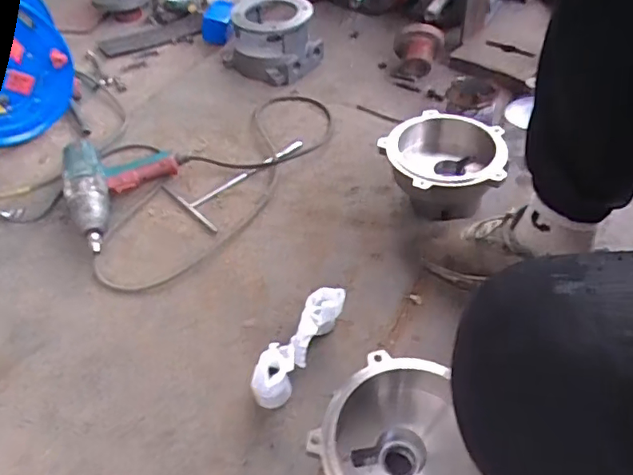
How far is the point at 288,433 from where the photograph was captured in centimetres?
67.9

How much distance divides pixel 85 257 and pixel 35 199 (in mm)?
220

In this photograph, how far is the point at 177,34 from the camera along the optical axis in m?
1.516

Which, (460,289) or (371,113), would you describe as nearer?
(460,289)

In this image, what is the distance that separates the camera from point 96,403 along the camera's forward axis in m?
0.741

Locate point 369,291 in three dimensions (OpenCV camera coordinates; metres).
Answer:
(0.085, 0.086, 0.845)

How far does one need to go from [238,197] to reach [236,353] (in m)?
0.338

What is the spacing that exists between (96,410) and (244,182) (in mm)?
491

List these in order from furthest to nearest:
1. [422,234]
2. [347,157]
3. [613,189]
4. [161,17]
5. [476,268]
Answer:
1. [161,17]
2. [347,157]
3. [422,234]
4. [476,268]
5. [613,189]

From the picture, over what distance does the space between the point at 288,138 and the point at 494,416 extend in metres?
0.927

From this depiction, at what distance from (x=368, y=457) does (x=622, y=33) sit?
1.637 ft

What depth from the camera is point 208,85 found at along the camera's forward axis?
1.271 m

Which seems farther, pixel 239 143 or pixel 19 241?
pixel 239 143

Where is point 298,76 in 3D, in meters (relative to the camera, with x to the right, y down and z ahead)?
(-0.043, -0.388, 1.274)

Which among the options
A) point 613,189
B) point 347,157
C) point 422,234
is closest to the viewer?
point 613,189

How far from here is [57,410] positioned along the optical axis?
0.739m

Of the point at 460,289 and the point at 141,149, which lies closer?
the point at 460,289

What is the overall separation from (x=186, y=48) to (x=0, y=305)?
2.895 ft

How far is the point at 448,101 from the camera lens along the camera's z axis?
1.078 m

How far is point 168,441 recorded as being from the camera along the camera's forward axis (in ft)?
2.286

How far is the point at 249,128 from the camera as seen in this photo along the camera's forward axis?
1159 mm

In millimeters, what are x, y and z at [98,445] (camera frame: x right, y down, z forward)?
(-288, 276, 700)

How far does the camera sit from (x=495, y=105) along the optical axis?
44.31 inches
